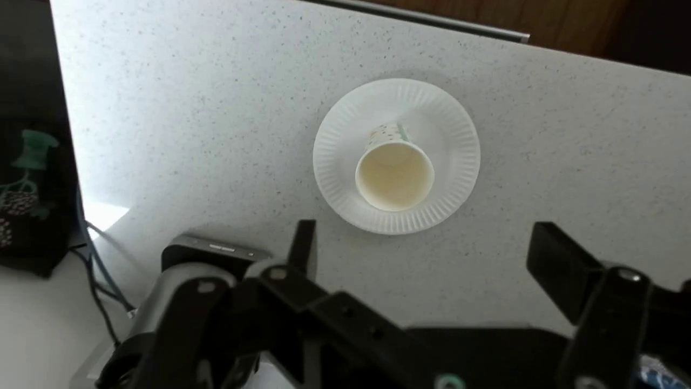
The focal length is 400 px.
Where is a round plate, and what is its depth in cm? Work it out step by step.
Pixel: (401, 100)
Opposite edges: (313, 156), (480, 156)
Apparent size = 480 - 313 = 167 px
True size ≈ 22.3 cm
Depth = focal length * true size / apparent size = 400 * 22.3 / 167 = 53.4 cm
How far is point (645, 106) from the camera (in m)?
0.501
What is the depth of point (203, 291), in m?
0.106
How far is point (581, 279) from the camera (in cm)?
12.7
